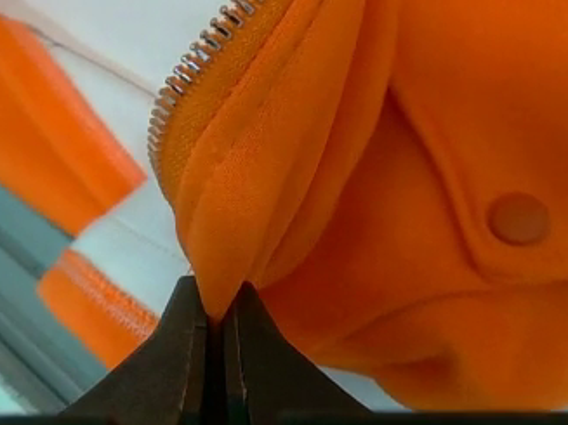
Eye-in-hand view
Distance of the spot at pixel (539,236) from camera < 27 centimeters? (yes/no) yes
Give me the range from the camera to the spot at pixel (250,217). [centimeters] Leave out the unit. 12.1
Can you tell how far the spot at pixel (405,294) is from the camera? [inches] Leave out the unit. 7.7
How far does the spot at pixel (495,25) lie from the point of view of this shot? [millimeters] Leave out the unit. 188
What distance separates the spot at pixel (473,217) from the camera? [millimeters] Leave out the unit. 192
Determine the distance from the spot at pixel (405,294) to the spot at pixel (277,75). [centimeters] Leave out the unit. 9.5
